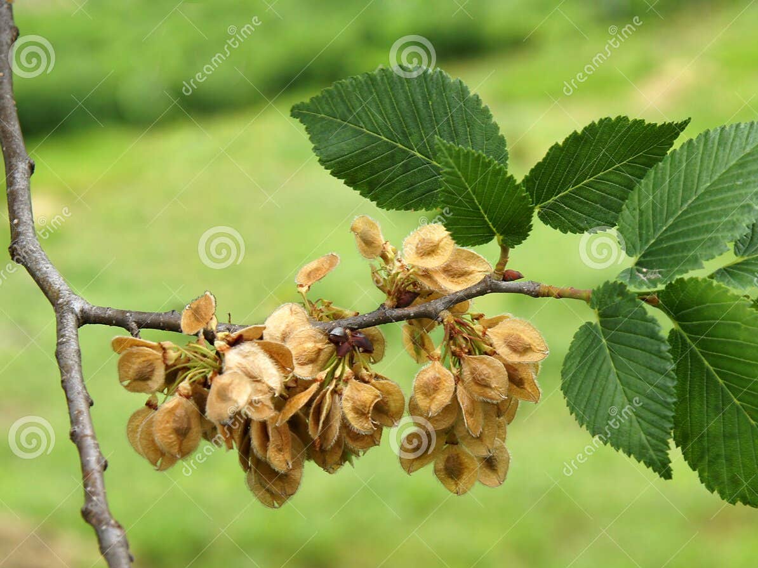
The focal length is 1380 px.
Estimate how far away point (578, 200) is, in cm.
30.8
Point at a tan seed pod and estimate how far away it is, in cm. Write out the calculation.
Location: (517, 341)
Opposite edges: (487, 328), (546, 353)
Span in the image = √((546 − 487)² + (353 − 328)²) = 64 px
Actual span ≈ 1.4 cm
Depth = focal length × actual span / span in the image = 1380 × 1.4 / 64 = 30.2 cm
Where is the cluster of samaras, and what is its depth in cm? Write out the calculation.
Location: (338, 378)
Opposite edges: (131, 414), (546, 353)
Span in the image = √((546 − 131)² + (414 − 353)²) = 419 px
Actual span ≈ 9.2 cm
Depth = focal length × actual span / span in the image = 1380 × 9.2 / 419 = 30.3 cm
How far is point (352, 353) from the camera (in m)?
0.306
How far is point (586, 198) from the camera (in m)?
0.308
